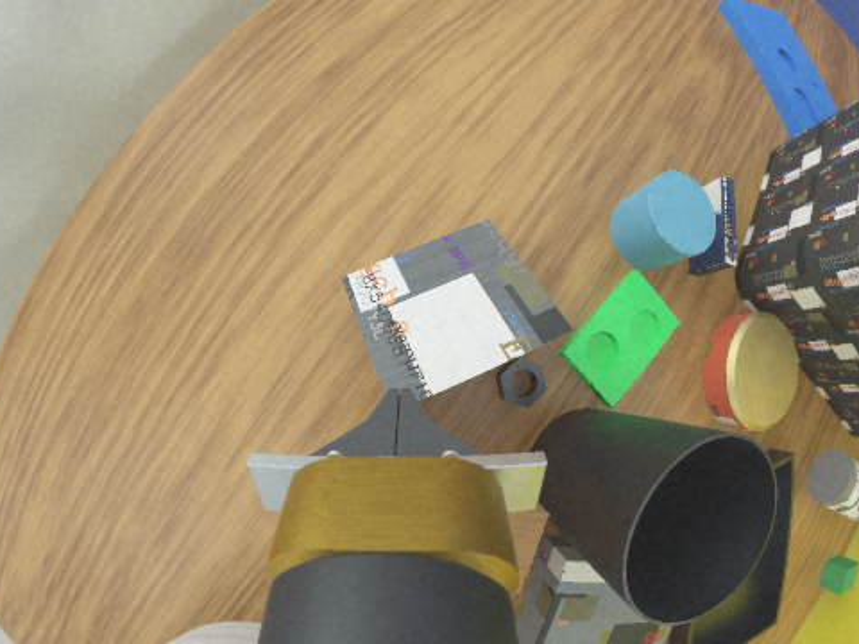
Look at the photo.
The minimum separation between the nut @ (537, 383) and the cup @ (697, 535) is 20mm.
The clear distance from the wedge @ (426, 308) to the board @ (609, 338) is 16mm.
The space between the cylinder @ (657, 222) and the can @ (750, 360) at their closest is 62mm.
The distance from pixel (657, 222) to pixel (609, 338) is 81mm.
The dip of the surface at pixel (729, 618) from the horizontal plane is 1 deg.
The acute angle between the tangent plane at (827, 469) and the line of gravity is 0 deg.
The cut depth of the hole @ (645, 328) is 4mm.
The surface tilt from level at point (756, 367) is 0 deg.
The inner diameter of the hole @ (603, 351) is 24mm.
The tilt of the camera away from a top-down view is 7 deg.
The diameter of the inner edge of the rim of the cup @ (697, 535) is 79mm.
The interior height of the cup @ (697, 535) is 118mm.
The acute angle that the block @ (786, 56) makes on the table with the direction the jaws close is 75 deg.
